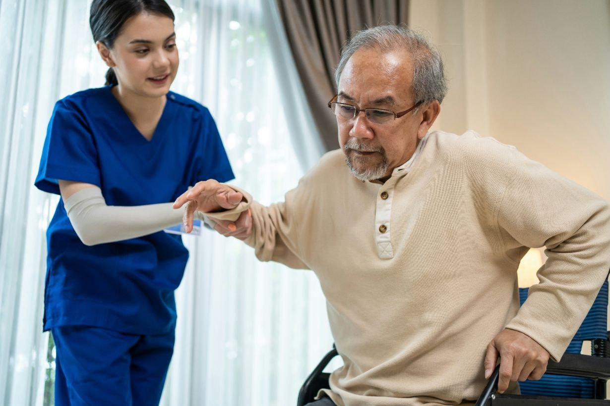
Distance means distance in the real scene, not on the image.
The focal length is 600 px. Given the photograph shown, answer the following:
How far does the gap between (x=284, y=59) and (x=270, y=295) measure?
3.77 ft

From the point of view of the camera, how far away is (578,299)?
129 cm

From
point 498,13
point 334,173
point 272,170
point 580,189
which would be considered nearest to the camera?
point 580,189

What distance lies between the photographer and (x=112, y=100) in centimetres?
175

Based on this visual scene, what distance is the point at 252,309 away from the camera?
9.19 feet

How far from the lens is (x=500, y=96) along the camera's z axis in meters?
3.42

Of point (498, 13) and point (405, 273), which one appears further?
point (498, 13)

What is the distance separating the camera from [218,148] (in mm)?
1877

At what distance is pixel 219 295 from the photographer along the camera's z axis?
2703 millimetres

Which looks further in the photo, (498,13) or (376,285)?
(498,13)

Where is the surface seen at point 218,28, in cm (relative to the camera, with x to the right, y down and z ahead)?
(-40, -81, 279)

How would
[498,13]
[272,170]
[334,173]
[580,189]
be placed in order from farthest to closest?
[498,13] → [272,170] → [334,173] → [580,189]

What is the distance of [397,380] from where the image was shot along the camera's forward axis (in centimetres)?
137

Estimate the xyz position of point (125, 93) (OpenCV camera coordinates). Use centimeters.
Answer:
(-52, -32, 175)

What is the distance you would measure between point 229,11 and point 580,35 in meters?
1.76

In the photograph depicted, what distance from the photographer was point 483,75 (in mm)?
3473

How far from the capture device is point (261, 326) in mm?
2828

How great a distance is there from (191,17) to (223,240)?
1.01 m

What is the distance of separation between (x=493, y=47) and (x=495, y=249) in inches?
94.0

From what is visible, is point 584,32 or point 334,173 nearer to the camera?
point 334,173

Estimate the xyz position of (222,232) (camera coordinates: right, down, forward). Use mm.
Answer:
(-210, 76, 1548)

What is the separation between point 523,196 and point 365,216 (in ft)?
1.23

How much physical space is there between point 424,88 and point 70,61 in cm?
152
